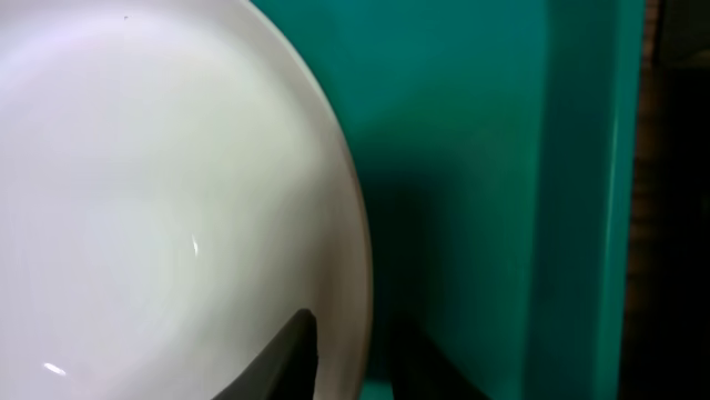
Order point x=58, y=31 and point x=624, y=351 by distance to the camera: which is closest?

point x=624, y=351

Depth to point x=318, y=332, please. (in millimetres) No need to be exact.

109

Please tell me the depth of point x=396, y=205 as seen from the camera. (in millimetres) No need to be exact.

104

How far is it from point x=178, y=263 over to point x=201, y=69, in millimetres? No need to be exact.

63

What's the z-distance of point x=178, y=263 from the camera, in millimetres? No need to be exact.

117

Point x=77, y=98 is how far from the camera, in millimetres? No need to be exact.

120

Point x=77, y=98 and point x=396, y=205: distance, in millimetres? No need to be exact.

112

Under 200 mm from the camera, point x=201, y=69? Return a boolean.

True

